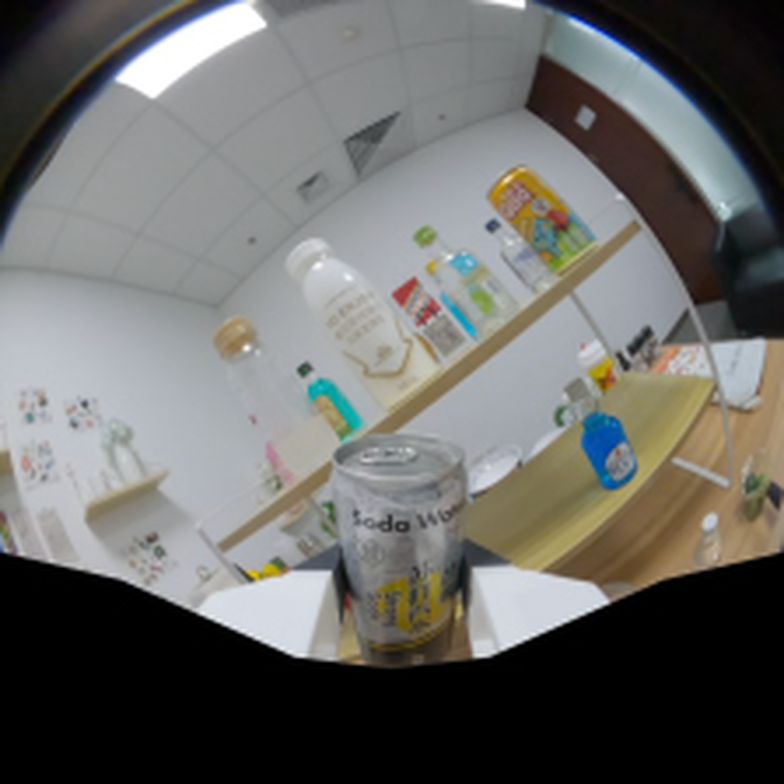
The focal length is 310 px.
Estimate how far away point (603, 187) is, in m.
1.698
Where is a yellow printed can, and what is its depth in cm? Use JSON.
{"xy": [519, 197], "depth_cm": 18.7}
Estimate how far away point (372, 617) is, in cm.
9.6
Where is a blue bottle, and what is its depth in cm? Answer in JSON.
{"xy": [607, 442], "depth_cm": 19.1}
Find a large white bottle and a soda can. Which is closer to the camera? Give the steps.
Large white bottle: pixel (358, 320), depth: about 20.5 cm
Soda can: pixel (397, 498), depth: about 8.9 cm
Compare the depths: 8.9 < 20.5
Answer: soda can
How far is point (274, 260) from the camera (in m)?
2.103
